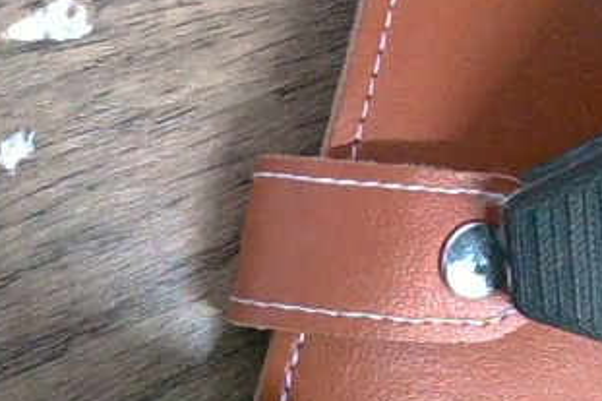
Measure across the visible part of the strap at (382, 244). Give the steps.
True size: about 2.1 cm
Edge pixels: (375, 337), (389, 165)
Size in pixels = sqrt((389 - 375)^2 + (337 - 165)^2) = 173 px
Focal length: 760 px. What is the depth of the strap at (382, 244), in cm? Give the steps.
Distance = focal length * true size / size in pixels = 760 * 2.1 / 173 = 9.2 cm
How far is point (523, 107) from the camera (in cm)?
10.0
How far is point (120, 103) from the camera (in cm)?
9.6
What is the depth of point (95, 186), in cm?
9.4
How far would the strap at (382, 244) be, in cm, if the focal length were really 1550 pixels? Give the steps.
Distance = focal length * true size / size in pixels = 1550 * 2.1 / 173 = 18.8 cm
